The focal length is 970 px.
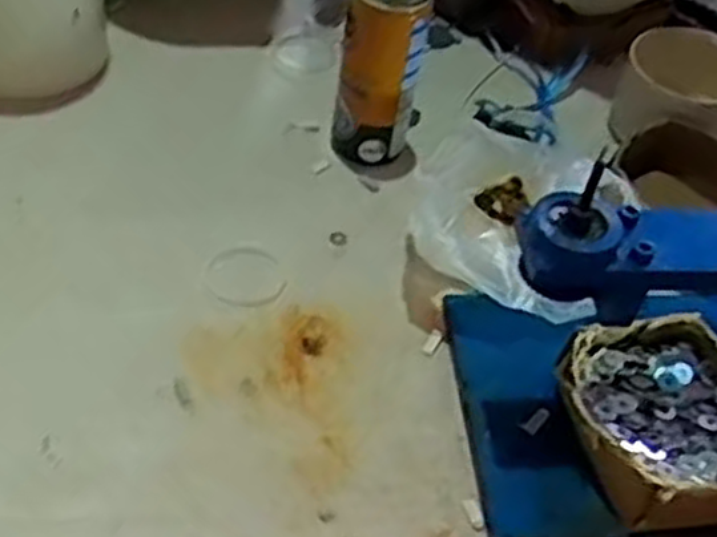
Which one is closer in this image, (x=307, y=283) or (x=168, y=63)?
(x=307, y=283)

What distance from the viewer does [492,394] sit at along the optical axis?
2.213 ft

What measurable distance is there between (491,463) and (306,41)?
499 millimetres

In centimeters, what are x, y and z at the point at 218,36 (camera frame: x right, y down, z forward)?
(-16.1, -26.8, 111.1)

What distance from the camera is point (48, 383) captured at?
0.658 meters

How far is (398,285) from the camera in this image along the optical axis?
29.43 inches

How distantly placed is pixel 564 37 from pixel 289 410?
50.8cm

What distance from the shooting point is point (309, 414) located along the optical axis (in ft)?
2.190

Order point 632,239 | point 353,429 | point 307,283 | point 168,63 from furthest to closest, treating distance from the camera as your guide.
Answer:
point 168,63 > point 307,283 > point 353,429 > point 632,239

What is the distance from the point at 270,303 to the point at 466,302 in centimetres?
14.5

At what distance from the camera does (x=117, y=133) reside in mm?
817

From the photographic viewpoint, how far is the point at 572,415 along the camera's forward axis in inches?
24.83

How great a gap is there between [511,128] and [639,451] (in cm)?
38.6

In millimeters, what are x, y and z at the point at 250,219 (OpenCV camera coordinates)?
(-86, -39, 772)

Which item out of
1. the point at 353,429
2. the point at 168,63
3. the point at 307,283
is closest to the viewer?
the point at 353,429

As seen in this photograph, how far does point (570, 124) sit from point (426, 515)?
0.447 m

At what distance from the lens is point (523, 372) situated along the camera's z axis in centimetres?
68.4

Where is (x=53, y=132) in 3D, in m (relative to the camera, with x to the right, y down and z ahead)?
(-0.259, -0.116, 0.812)

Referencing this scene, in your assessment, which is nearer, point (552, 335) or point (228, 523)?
point (228, 523)

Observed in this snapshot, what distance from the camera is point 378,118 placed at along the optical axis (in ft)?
2.620

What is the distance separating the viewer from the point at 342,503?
61.5cm

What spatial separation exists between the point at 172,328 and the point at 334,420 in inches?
5.40

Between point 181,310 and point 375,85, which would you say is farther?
point 375,85
